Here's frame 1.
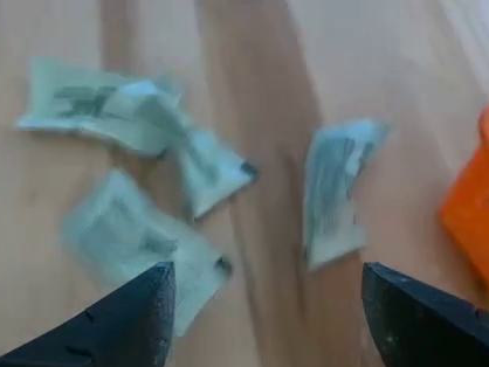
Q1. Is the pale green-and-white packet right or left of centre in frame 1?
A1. Left.

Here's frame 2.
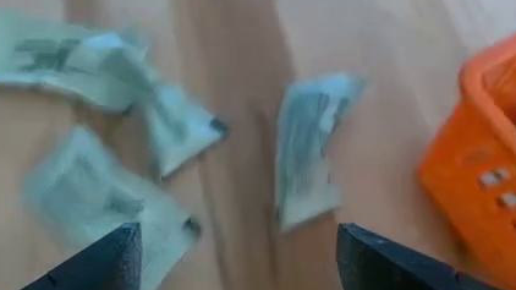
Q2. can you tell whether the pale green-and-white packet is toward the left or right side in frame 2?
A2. Left.

